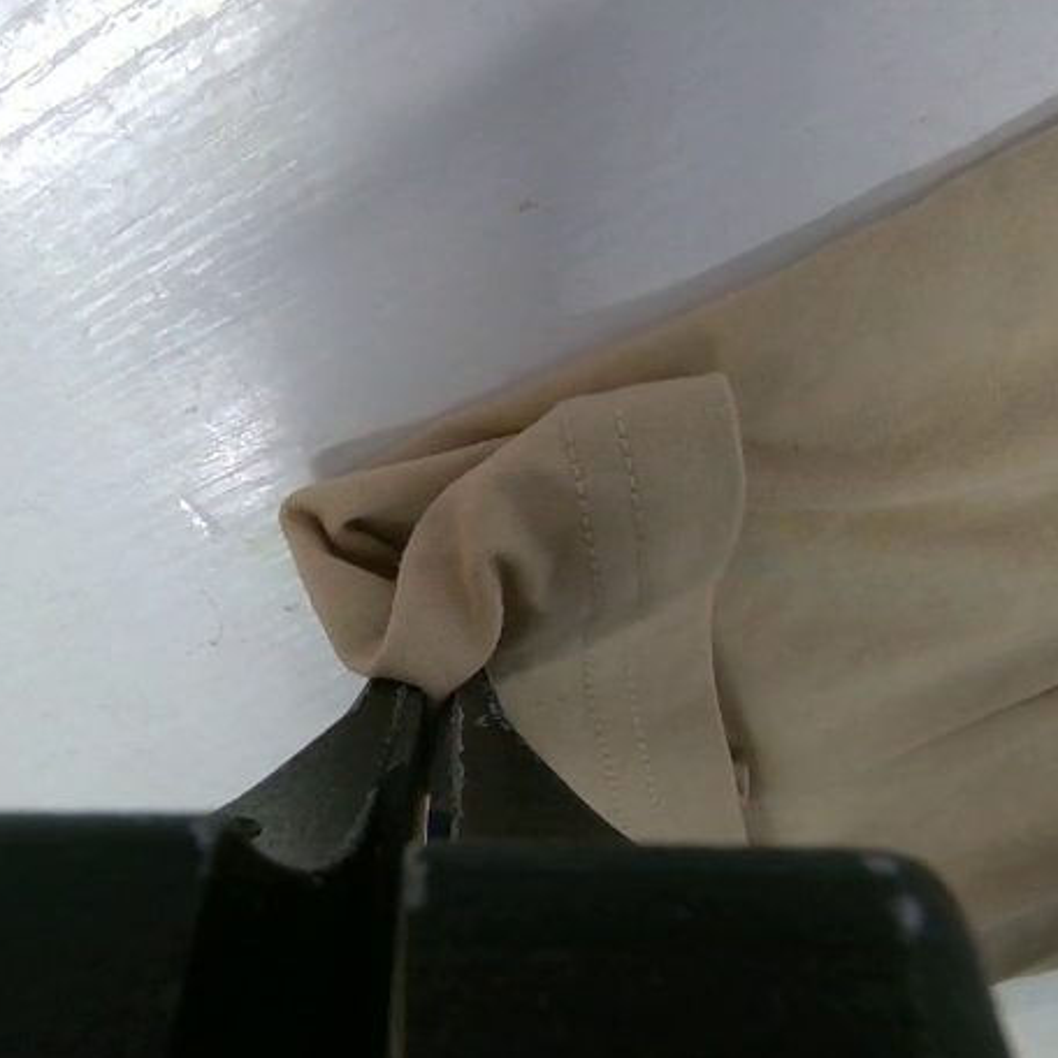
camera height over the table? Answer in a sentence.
It's 4.9 inches up.
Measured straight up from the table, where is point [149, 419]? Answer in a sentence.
It's 0.0 inches up.
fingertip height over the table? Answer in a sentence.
The drop is 0.6 inches.
